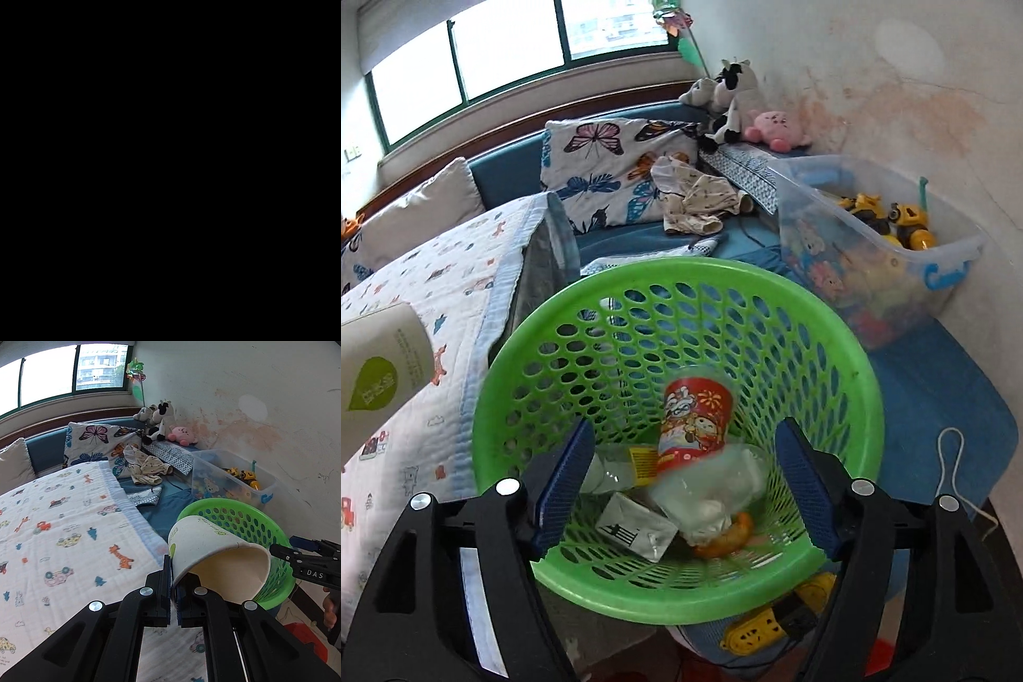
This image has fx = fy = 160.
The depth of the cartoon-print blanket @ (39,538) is 23.0cm.
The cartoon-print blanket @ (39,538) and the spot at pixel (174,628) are 28.0cm apart.
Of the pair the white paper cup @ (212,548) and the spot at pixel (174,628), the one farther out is the spot at pixel (174,628).
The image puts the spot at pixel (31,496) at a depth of 31.9cm.
